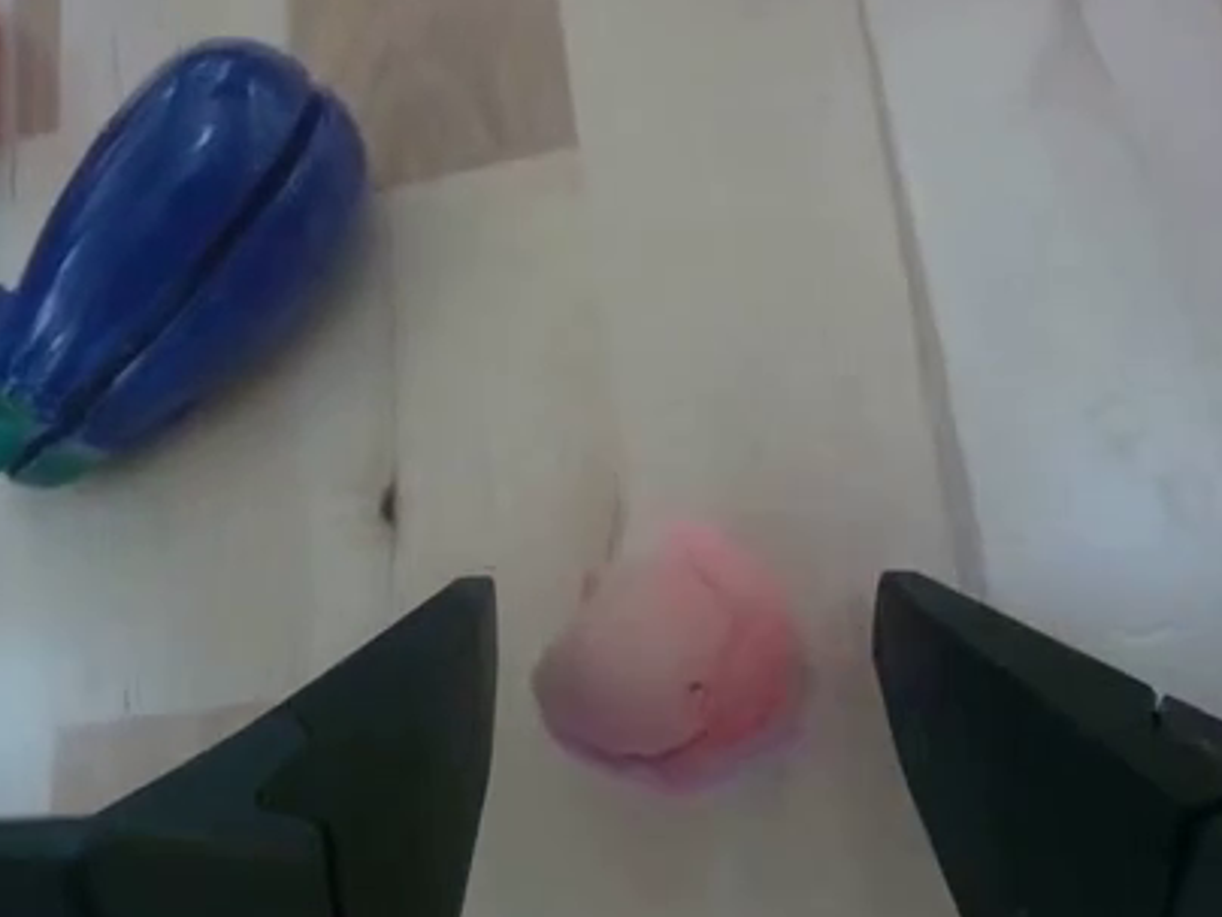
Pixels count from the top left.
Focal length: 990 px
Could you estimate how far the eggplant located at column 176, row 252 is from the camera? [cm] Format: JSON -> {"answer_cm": 12.6}
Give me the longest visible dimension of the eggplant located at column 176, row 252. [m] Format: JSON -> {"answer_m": 0.069}
